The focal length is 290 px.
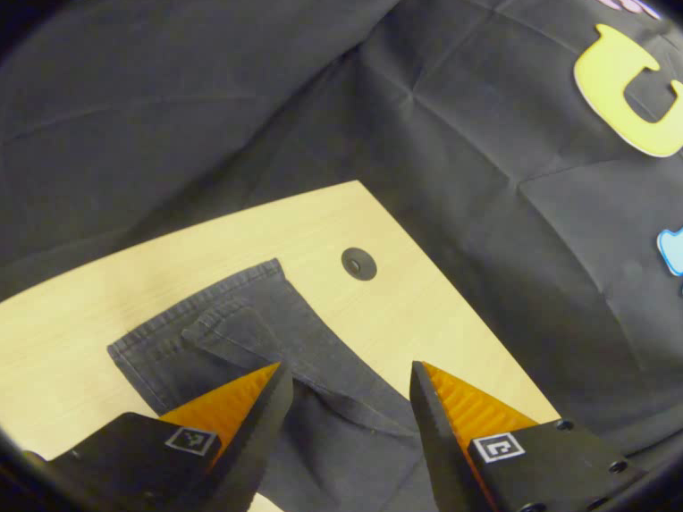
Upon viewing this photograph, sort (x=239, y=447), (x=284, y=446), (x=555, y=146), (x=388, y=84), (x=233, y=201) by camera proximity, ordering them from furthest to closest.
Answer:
(x=233, y=201) > (x=388, y=84) > (x=555, y=146) > (x=284, y=446) > (x=239, y=447)

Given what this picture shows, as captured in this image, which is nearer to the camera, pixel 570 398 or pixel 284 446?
pixel 284 446

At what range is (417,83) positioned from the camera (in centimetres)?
63.3

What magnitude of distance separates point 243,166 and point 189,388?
3.243ft

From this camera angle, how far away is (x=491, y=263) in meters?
0.634

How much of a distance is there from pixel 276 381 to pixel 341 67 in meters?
1.002

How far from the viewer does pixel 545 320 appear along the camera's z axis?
558mm

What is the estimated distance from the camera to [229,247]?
0.363 metres

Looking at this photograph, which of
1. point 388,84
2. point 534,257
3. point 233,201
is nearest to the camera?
point 534,257

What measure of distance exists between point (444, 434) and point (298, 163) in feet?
3.617

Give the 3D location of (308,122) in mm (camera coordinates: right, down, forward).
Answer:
(-126, -558, 951)

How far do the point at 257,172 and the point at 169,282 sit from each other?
0.961m

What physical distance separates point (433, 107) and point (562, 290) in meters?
0.617

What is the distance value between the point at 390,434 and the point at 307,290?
237mm

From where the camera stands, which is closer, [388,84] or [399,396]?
[399,396]

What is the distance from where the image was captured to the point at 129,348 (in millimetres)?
214

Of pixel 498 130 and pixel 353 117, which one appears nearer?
pixel 498 130

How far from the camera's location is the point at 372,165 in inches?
32.41

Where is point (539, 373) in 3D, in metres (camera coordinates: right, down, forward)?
(0.539, 0.375, 0.587)

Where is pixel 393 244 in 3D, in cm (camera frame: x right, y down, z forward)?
(10.0, -2.5, 54.1)

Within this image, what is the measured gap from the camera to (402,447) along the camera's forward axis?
26.7 centimetres

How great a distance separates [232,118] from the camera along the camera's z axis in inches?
28.67

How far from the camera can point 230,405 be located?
0.094 meters
